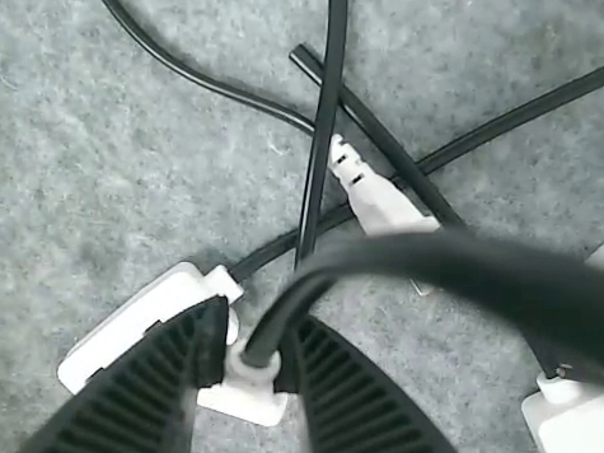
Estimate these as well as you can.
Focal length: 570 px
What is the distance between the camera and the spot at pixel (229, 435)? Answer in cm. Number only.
19.8
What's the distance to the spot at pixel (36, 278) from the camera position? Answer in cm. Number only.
18.4
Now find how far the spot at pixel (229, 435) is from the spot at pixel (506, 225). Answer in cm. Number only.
11.6
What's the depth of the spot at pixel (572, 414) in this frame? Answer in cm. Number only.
17.8
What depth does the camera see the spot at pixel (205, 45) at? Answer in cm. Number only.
16.6
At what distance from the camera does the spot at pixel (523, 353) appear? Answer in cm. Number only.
19.1
